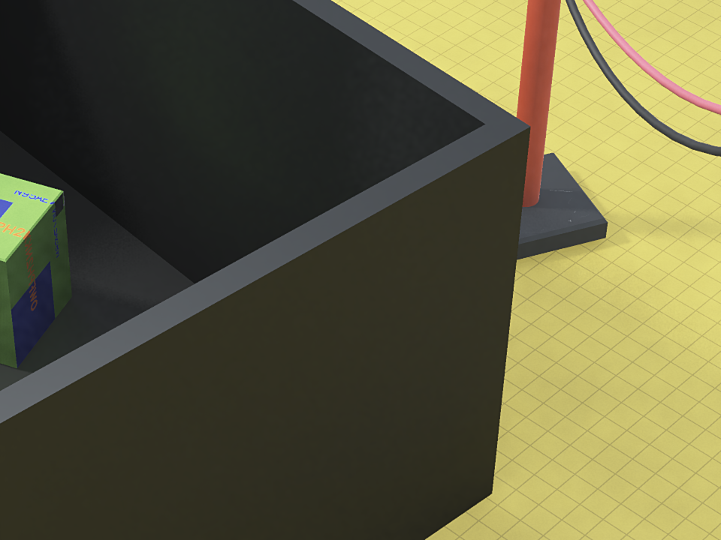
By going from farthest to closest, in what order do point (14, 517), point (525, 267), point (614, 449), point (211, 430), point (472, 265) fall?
point (525, 267), point (614, 449), point (472, 265), point (211, 430), point (14, 517)

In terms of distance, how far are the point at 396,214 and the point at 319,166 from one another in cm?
15.0

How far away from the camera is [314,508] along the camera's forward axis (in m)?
0.889

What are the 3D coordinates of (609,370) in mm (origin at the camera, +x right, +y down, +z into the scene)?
(128, 51, 1066)

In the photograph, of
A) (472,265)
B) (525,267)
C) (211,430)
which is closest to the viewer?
(211,430)

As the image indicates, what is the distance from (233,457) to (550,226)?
1.163 feet

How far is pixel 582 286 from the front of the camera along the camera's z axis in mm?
1115

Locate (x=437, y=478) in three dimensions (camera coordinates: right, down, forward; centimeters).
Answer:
(3.5, 9.6, 95.2)

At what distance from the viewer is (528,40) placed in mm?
1073

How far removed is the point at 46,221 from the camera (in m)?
1.035

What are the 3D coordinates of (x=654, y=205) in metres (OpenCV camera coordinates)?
(0.166, -0.037, 1.170)

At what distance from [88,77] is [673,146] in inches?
13.72

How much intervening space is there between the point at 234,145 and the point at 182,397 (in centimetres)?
25.4

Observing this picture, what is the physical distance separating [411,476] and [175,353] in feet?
0.666

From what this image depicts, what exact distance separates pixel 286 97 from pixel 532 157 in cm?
20.6

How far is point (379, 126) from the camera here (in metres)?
0.912

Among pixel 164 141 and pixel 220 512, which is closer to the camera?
pixel 220 512

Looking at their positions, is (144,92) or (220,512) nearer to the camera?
(220,512)

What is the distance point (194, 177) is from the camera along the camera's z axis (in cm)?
105.4

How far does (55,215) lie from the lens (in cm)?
104.2

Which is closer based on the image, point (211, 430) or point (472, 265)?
point (211, 430)

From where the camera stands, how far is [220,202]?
41.14 inches

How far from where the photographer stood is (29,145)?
1.178m
